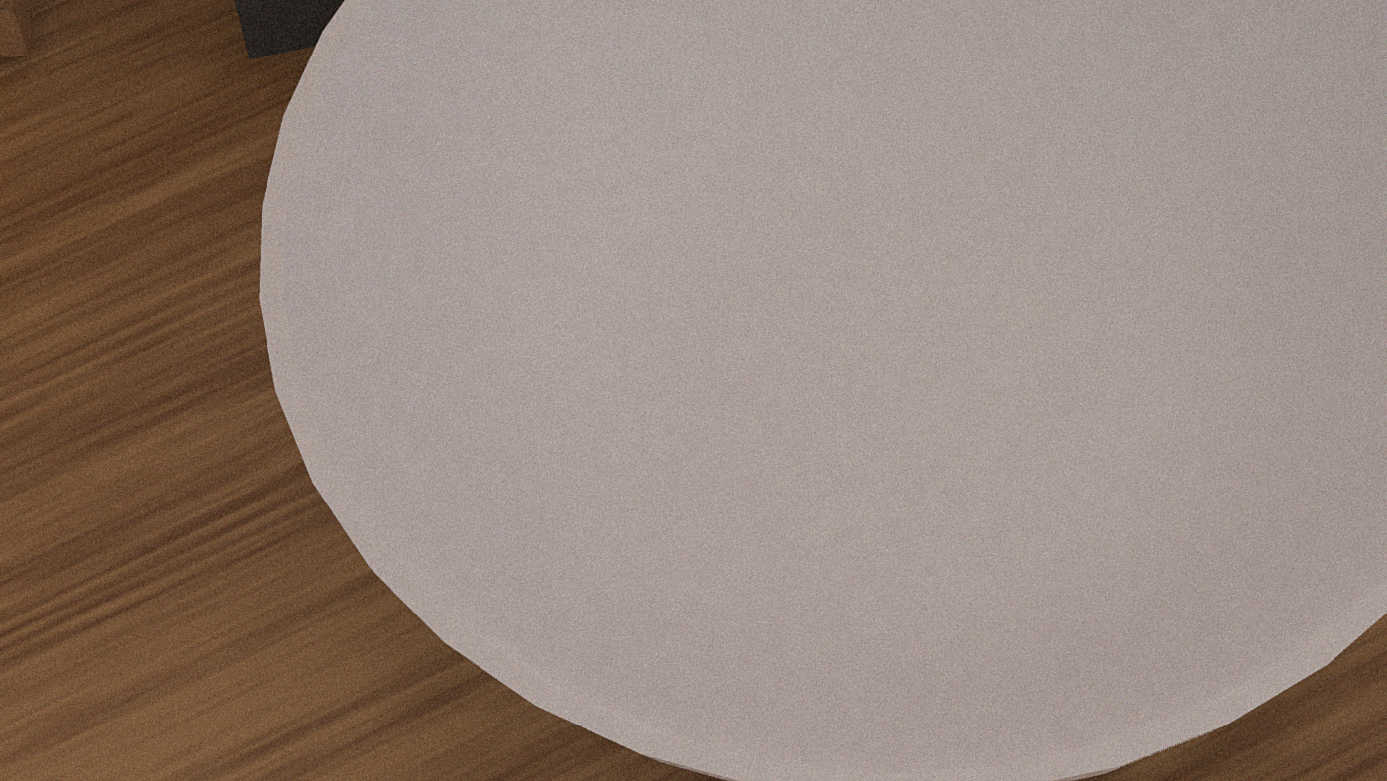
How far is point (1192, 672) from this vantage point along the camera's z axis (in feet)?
1.62

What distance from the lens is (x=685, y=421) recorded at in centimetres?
53.6

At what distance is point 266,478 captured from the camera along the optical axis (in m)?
0.54

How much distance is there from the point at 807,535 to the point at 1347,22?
0.10m

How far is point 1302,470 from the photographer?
516mm

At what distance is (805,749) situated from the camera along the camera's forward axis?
0.49m

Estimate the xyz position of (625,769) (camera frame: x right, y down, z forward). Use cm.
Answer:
(-0.9, 4.8, 51.4)

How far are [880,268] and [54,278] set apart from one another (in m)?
0.11

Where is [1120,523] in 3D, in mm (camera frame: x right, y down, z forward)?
(55, 17, 524)

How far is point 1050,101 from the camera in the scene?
1.816 ft

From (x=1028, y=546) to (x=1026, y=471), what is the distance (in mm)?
11

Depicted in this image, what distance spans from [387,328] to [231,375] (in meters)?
0.04

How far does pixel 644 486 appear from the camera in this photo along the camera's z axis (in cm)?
53.1

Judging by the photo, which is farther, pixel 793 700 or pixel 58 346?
pixel 58 346

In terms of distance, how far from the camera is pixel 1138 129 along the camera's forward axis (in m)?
0.55

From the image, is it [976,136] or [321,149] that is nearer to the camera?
[321,149]

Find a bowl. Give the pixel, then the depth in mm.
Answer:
[851,362], 539 mm
